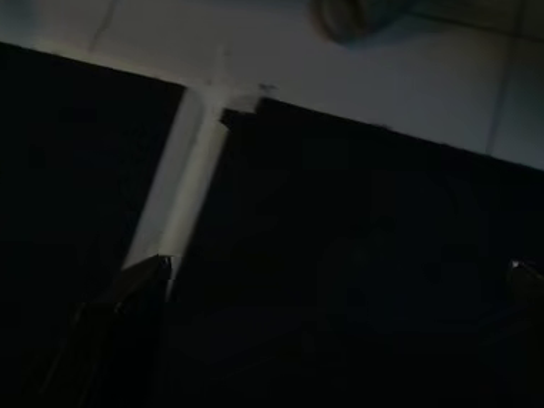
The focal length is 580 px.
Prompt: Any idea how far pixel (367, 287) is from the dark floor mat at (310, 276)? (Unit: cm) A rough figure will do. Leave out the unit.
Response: 4

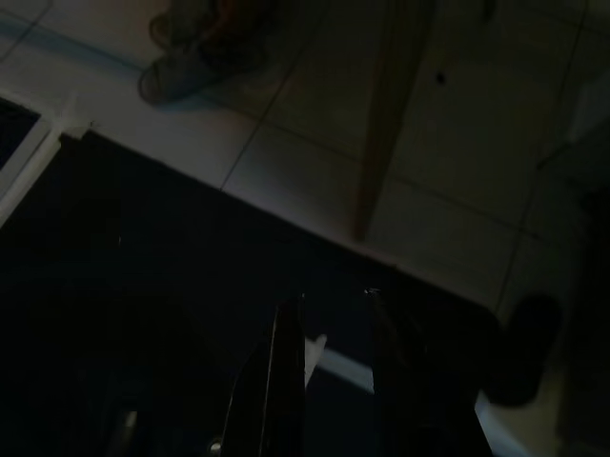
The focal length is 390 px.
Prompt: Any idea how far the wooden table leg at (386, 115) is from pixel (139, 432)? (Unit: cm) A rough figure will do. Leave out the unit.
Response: 36

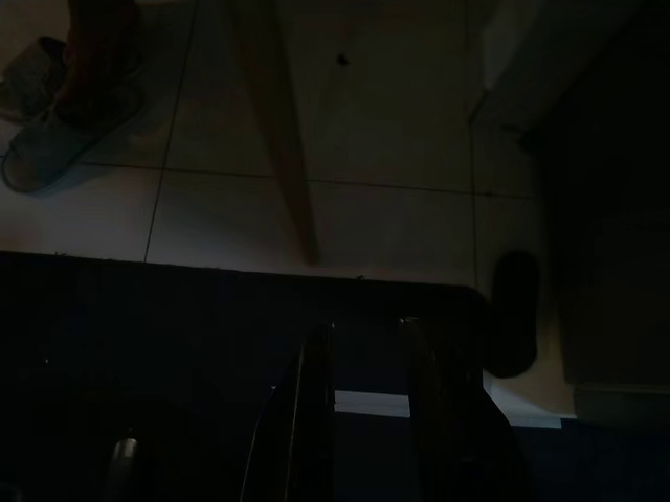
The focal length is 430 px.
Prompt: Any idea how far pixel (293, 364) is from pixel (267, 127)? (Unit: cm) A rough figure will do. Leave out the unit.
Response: 17

